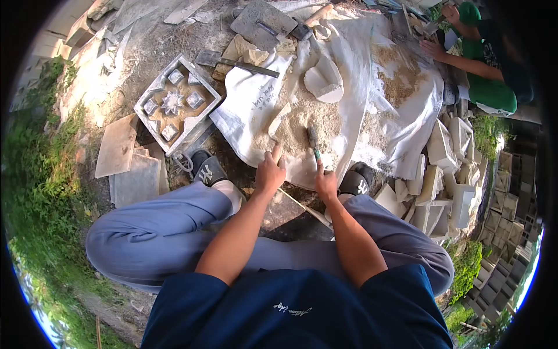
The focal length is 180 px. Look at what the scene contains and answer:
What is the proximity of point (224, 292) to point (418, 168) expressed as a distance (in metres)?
0.792

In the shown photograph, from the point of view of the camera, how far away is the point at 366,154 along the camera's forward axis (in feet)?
1.999

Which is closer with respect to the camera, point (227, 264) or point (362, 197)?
point (227, 264)

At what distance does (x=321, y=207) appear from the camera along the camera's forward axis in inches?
25.31

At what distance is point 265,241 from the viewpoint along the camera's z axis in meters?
0.497

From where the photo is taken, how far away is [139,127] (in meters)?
0.555

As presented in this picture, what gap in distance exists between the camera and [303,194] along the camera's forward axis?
627 millimetres

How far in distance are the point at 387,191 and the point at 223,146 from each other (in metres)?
0.667

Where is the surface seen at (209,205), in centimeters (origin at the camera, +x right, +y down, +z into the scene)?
(-17.4, 6.6, 45.2)

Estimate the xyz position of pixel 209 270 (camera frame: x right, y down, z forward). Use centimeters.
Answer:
(-11.8, 16.1, 27.4)

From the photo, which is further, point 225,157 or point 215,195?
point 225,157

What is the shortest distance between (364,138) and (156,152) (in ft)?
2.554

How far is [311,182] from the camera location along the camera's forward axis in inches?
24.13

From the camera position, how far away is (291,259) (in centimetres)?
41.9

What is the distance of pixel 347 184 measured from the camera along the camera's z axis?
0.593m

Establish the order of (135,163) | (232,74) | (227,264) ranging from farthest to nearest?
1. (135,163)
2. (232,74)
3. (227,264)

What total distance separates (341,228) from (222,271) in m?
0.296

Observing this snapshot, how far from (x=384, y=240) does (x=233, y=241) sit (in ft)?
1.336

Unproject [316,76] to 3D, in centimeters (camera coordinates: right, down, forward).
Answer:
(13.8, -35.1, 52.0)

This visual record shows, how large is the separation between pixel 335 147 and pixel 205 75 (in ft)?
1.737

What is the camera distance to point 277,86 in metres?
0.544

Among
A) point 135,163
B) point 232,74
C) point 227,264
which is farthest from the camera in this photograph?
point 135,163

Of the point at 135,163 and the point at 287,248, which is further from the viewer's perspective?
the point at 135,163
